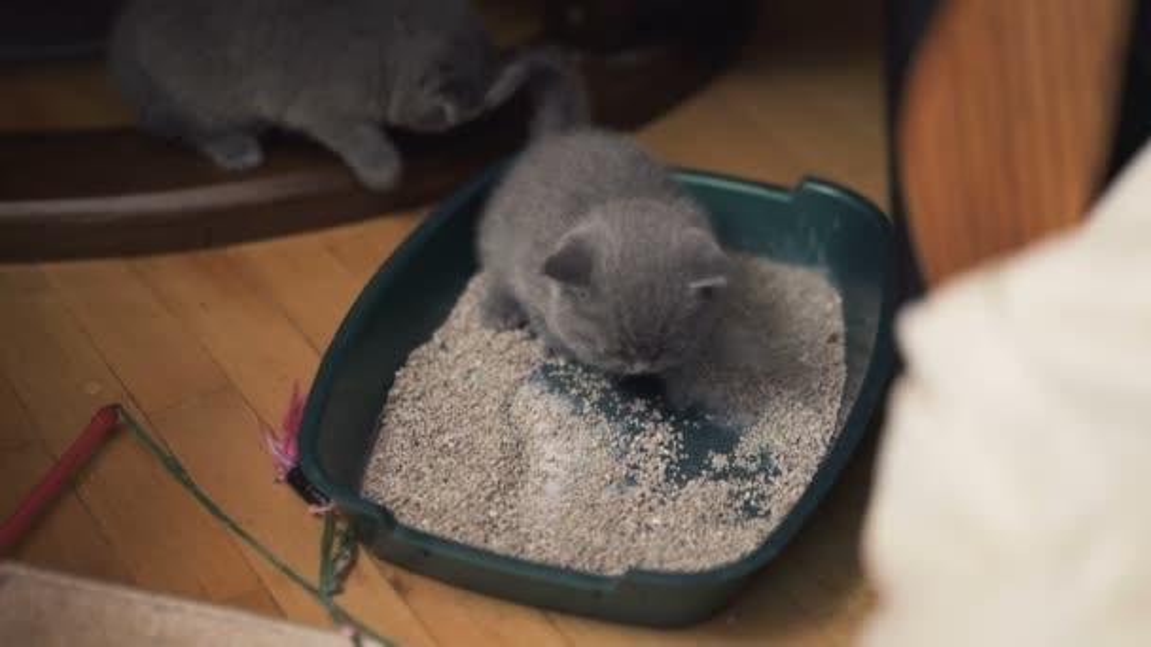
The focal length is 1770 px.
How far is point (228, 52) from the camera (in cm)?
100.8
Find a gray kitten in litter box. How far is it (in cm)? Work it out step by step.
Position in the image: (601, 254)
Endpoints: (508, 173), (699, 341)
Span in pixels = √((699 - 508)² + (341 - 173)²) = 254 px
Real span ≈ 12.7 cm
Distance from the camera = focal length · real span / span in pixels = 1770 · 12.7 / 254 = 88.5 cm
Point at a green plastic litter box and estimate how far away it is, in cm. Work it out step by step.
Position in the image: (430, 301)
Endpoints: (305, 472), (890, 296)
Span in pixels = √((890 - 305)² + (472 - 296)²) = 611 px
Real span ≈ 31.7 cm
Distance from the camera = focal length · real span / span in pixels = 1770 · 31.7 / 611 = 91.8 cm
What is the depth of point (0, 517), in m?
0.862
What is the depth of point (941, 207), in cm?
62.4
